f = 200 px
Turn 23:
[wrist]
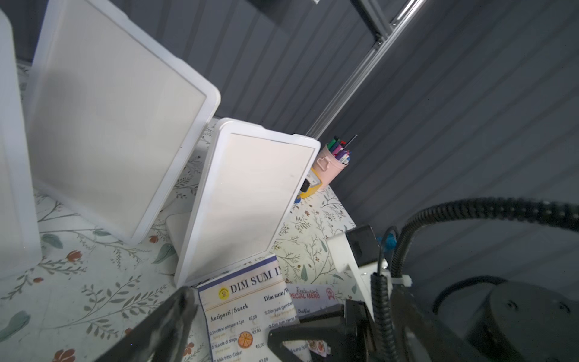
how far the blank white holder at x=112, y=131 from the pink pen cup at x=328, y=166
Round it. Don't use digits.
fifty-one centimetres
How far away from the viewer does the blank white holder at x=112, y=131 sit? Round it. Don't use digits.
twenty-two centimetres
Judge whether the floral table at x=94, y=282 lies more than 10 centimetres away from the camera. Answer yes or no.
yes
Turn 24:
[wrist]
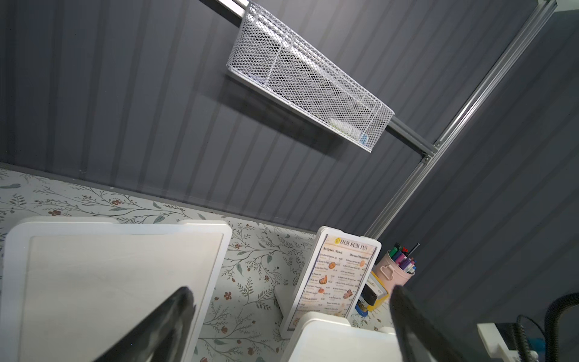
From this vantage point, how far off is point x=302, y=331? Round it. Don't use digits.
nineteen centimetres
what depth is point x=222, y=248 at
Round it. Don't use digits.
twenty-four centimetres
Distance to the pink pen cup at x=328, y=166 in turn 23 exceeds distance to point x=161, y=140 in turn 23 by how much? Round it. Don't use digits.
forty-one centimetres
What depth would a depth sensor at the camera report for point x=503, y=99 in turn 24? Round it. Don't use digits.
sixty-five centimetres
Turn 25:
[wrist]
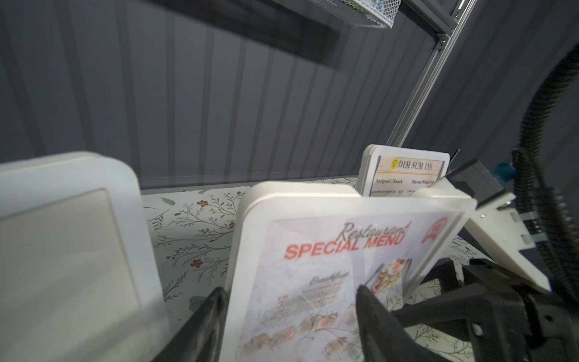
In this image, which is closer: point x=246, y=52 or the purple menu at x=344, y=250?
the purple menu at x=344, y=250
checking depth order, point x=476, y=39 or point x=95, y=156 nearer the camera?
point x=95, y=156
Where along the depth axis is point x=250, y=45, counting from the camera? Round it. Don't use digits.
thirty-six centimetres
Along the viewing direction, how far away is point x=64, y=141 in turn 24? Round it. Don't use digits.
forty-two centimetres
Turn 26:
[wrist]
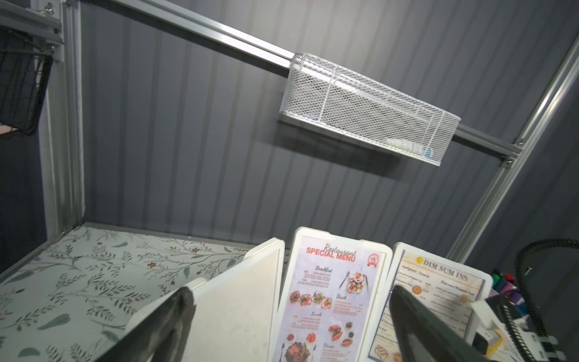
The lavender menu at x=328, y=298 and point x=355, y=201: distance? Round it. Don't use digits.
thirty-seven centimetres
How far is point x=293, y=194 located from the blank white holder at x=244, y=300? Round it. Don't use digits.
thirty-eight centimetres
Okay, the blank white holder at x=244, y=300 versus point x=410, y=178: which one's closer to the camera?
the blank white holder at x=244, y=300
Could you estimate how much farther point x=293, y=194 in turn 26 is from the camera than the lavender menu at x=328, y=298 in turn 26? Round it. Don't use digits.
twenty-seven centimetres
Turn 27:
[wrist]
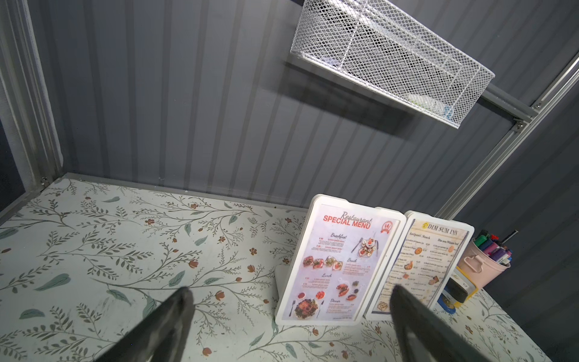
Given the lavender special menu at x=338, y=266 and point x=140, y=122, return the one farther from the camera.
point x=140, y=122
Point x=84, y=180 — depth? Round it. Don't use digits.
forty-three centimetres
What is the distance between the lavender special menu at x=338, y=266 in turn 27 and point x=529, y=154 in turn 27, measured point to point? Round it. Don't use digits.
seventy-six centimetres
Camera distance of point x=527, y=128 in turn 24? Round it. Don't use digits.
fifty-nine centimetres
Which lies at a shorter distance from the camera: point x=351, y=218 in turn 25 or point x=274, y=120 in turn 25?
point x=351, y=218 in turn 25
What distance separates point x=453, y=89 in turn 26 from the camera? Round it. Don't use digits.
fifty-five centimetres
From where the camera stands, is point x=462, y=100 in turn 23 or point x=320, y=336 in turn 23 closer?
point x=320, y=336 in turn 23
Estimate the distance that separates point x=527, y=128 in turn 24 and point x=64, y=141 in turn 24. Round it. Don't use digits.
one hundred seventeen centimetres
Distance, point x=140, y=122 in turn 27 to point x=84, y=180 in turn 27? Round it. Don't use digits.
seventeen centimetres
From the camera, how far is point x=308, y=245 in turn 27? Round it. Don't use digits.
twenty-nine centimetres
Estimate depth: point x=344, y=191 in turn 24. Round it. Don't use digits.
seventy-six centimetres
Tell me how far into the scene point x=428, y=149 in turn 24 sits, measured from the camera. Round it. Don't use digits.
seventy-five centimetres
